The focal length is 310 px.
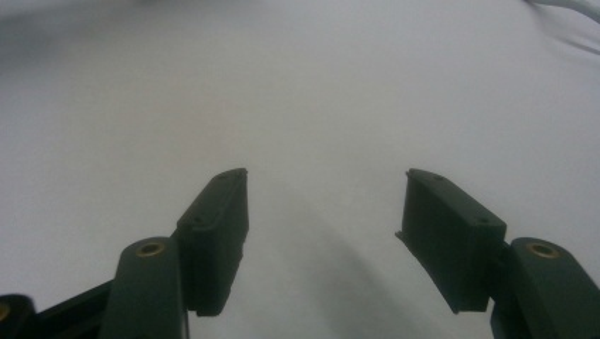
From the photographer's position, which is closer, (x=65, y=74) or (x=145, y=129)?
(x=145, y=129)

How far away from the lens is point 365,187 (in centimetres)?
16.6

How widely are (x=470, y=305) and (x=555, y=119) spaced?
0.589 ft

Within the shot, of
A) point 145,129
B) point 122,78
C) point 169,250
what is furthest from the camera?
point 122,78

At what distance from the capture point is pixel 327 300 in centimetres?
13.3

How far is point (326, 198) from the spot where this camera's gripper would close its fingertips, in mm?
51

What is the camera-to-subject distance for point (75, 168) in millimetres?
180

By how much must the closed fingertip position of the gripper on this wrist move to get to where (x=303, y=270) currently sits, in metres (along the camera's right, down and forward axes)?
(-0.007, 0.038, 0.028)

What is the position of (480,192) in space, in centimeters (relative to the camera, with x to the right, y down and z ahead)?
(9.6, 1.2, 16.2)

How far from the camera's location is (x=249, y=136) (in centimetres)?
19.0

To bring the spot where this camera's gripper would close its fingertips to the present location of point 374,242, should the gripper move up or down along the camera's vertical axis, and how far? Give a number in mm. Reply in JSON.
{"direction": "down", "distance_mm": 26}

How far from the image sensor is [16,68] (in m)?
0.246

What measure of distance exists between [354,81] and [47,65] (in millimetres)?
245

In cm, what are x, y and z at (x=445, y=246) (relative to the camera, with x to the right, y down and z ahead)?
(3.8, 2.0, 7.9)

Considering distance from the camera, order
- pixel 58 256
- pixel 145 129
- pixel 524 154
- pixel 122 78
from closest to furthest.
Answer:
1. pixel 58 256
2. pixel 524 154
3. pixel 145 129
4. pixel 122 78

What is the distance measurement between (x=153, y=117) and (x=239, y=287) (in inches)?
5.14

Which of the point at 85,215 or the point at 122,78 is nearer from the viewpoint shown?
the point at 85,215

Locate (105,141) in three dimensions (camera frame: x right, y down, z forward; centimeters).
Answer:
(-12.2, -1.8, 19.2)

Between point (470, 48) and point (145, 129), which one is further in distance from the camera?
point (470, 48)

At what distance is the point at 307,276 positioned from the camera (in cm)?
13.9

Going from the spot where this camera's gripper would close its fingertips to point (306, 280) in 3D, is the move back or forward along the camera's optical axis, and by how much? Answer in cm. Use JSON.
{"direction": "forward", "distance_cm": 2.5}

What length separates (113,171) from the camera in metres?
0.178

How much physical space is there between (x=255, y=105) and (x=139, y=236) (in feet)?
0.352

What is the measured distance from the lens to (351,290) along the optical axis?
13.5cm

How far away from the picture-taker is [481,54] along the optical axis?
233 mm

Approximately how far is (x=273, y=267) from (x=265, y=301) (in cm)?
1.5

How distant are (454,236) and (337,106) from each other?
0.465 ft
